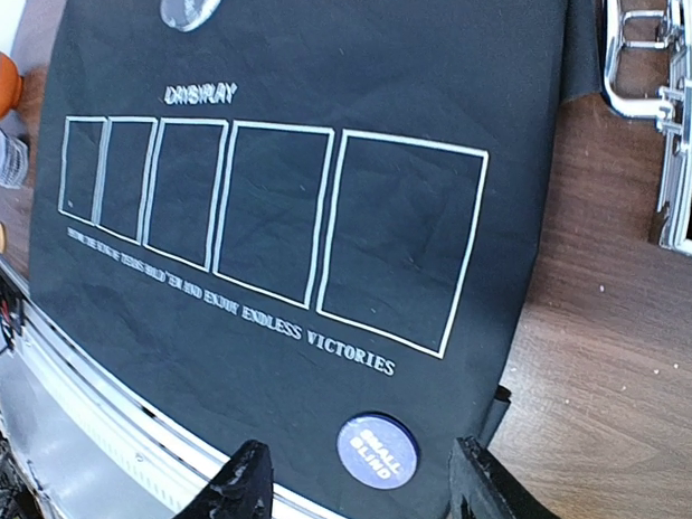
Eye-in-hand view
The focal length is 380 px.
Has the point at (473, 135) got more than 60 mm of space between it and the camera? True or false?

True

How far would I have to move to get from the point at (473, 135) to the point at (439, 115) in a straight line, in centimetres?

~1.8 cm

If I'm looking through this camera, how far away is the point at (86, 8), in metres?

Depth: 0.272 m.

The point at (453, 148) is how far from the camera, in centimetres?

The depth is 15.7 cm.

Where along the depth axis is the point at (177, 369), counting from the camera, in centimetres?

About 25.3 cm.

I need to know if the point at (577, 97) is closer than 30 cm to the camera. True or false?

True

